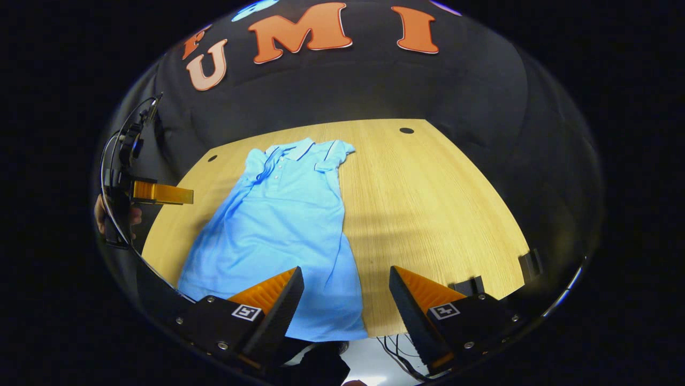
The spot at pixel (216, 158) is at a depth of 585 millimeters.
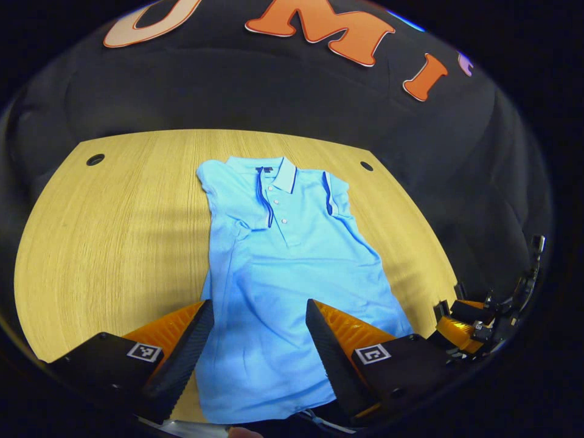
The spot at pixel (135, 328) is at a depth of 154 millimeters.
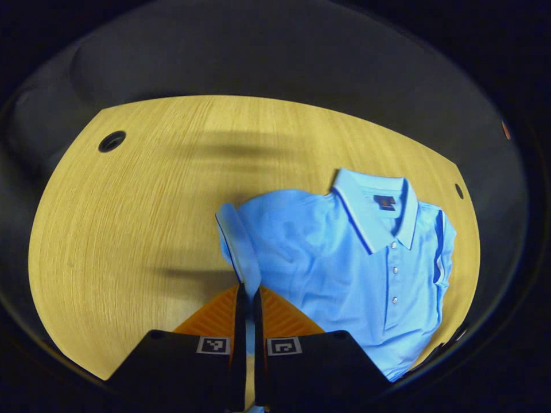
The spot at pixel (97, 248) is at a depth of 138 millimeters.
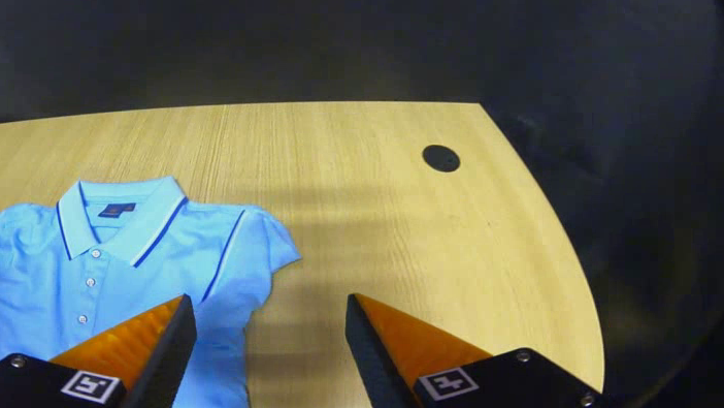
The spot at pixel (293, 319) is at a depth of 261 millimeters.
